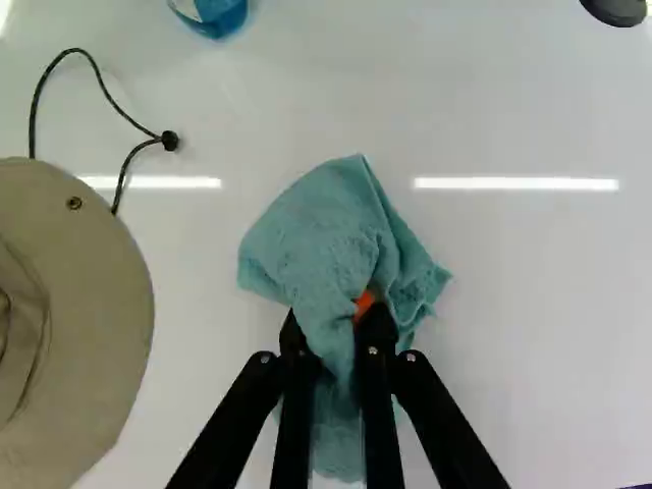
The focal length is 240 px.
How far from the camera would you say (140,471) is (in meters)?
0.196

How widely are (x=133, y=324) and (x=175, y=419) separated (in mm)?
88

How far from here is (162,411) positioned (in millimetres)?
202

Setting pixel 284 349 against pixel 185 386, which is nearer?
pixel 284 349

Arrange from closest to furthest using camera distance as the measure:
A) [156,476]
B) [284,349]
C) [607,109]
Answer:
[284,349] < [156,476] < [607,109]

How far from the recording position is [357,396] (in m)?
0.111

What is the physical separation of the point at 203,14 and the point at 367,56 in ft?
0.526

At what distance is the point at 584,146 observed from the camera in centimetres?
22.8

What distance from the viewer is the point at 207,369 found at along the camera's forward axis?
0.206 m

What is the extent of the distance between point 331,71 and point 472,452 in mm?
303

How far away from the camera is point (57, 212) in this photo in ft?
0.730

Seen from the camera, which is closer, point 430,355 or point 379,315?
point 379,315

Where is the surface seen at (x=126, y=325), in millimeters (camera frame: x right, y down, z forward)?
(-180, 62, 209)

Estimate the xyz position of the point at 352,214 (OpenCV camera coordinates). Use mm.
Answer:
(10, -21, 131)

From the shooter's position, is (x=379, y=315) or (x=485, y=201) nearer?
(x=379, y=315)

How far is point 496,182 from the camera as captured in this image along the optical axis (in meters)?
0.224

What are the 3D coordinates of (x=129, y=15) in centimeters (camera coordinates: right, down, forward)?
(-22.7, -26.5, 25.7)

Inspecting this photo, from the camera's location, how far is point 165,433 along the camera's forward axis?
0.653ft

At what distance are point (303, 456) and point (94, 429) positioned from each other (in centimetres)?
23.2

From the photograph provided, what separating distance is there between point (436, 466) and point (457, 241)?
17.0 cm

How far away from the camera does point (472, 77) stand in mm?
240

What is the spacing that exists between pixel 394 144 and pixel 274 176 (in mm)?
118

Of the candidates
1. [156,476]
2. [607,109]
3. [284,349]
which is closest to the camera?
[284,349]
